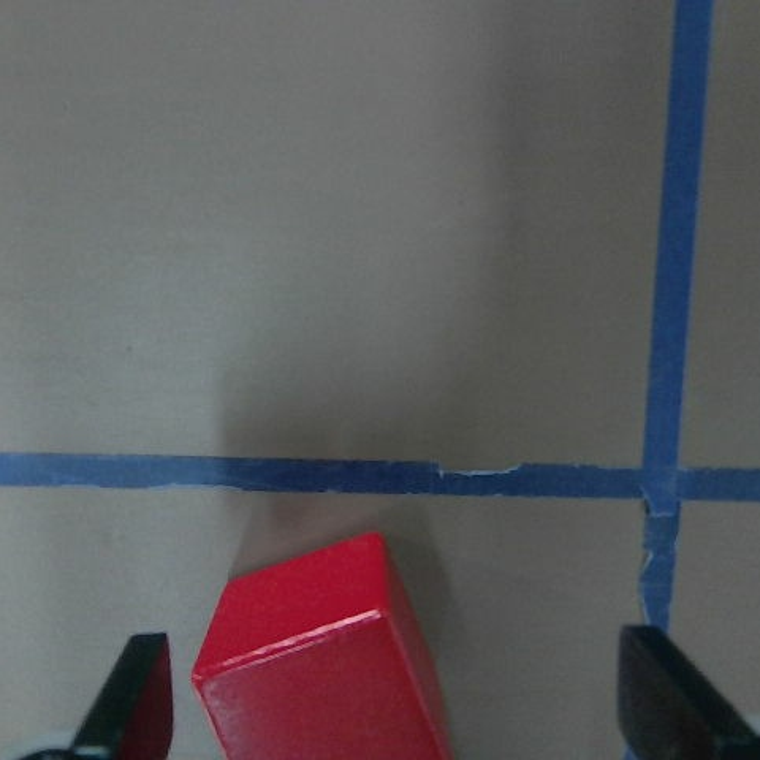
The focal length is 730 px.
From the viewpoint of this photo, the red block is 0.171 m away.
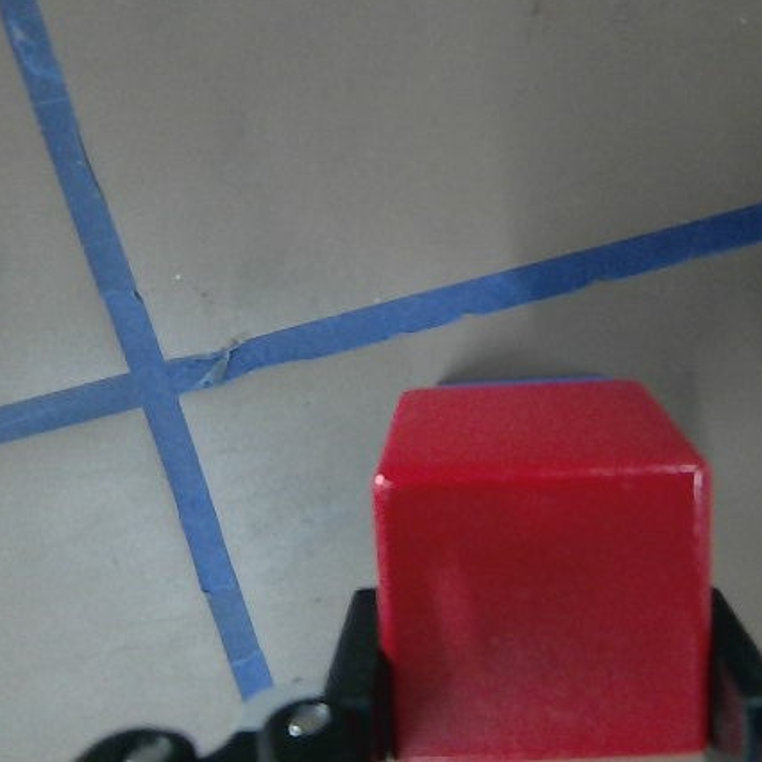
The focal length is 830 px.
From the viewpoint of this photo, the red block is 0.122 m away.
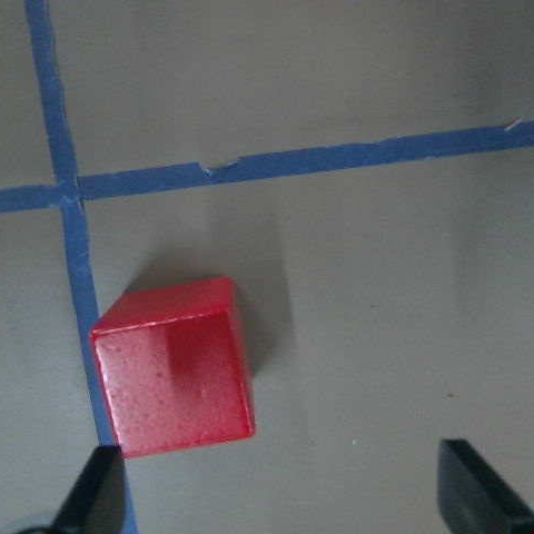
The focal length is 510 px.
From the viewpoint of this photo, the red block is 0.173 m away.
